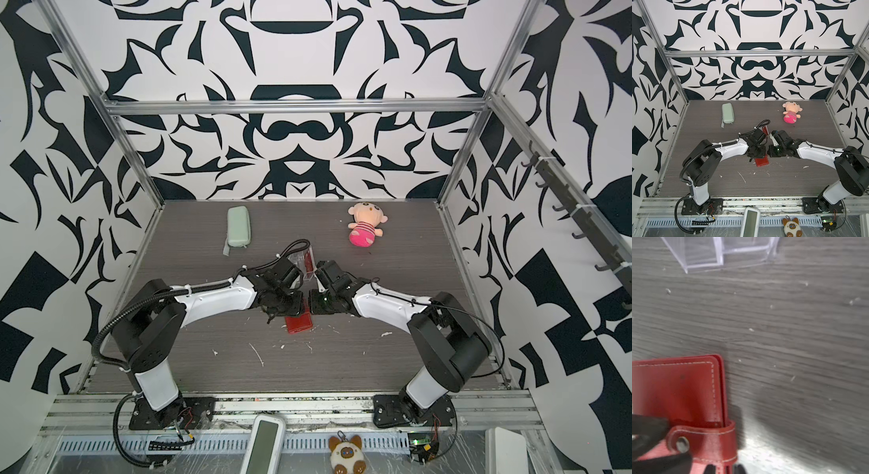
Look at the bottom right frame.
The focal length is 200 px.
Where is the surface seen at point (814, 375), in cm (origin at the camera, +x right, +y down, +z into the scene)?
(3.4, 1.1, 11.6)

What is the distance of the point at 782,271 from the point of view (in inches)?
4.63

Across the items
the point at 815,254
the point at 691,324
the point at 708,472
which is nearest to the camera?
the point at 708,472

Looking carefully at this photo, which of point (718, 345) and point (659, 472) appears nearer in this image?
point (659, 472)

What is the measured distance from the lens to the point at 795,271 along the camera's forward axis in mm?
115

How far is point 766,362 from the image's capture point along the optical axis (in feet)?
0.403

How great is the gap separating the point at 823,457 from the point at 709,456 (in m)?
0.065

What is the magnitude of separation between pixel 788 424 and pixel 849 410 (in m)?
0.033

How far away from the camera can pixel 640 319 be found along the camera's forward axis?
148 millimetres

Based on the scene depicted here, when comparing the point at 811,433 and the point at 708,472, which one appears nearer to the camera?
the point at 708,472

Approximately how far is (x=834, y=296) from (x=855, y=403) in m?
0.053

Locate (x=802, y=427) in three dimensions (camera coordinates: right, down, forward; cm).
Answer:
(2.9, 3.9, 11.9)

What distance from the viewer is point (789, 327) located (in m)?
0.118

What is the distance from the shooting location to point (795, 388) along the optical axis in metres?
0.119

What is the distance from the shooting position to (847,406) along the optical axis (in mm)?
112

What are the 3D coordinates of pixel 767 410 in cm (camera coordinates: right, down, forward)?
(0.9, 3.2, 12.5)

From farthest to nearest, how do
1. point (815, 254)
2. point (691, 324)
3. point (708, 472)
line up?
point (691, 324), point (815, 254), point (708, 472)

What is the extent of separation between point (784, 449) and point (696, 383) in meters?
0.065

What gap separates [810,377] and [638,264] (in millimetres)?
145

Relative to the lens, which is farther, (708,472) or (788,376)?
(788,376)

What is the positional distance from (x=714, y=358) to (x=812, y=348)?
0.056m

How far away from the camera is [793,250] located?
0.115 metres

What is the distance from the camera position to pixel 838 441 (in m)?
0.114
